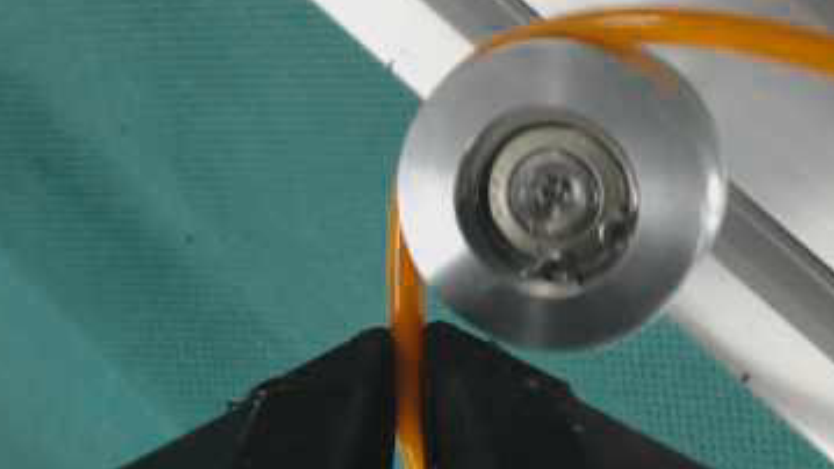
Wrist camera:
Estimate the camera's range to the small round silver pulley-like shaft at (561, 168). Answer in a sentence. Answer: In this image, the depth of the small round silver pulley-like shaft at (561, 168) is roughly 15 cm.
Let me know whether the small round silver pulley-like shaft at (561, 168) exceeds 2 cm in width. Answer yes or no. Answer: Yes
